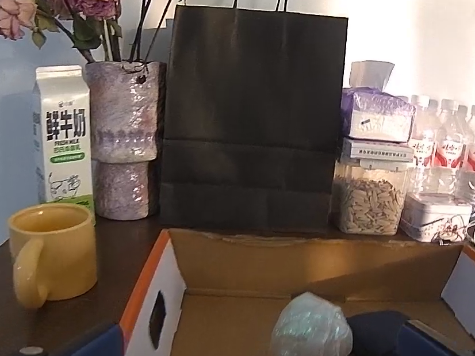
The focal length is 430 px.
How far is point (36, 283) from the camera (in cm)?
34.6
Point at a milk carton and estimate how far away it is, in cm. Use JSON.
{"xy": [61, 90], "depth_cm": 51.5}
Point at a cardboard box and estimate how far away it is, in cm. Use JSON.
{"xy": [207, 298], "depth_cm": 43.3}
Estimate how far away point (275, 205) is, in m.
0.635
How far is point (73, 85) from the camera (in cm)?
52.8
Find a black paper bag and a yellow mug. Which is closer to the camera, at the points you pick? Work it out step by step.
Black paper bag: at (252, 95), depth ≈ 59.3 cm
Yellow mug: at (51, 238), depth ≈ 37.4 cm
Depths: 37.4 < 59.3
Closer: yellow mug
